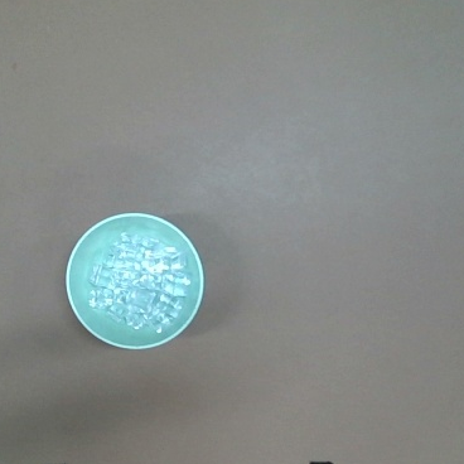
Question: At what distance from the camera does the ice appear?
1) 85cm
2) 51cm
Answer: 2

Question: At what distance from the camera does the pale green bowl appear?
1) 101cm
2) 207cm
3) 49cm
Answer: 3

Question: Tell me how wide the pale green bowl is.
1) 29cm
2) 14cm
Answer: 2

Question: For a two-finger grasp, how wide is the ice?
1) 9cm
2) 6cm
Answer: 1

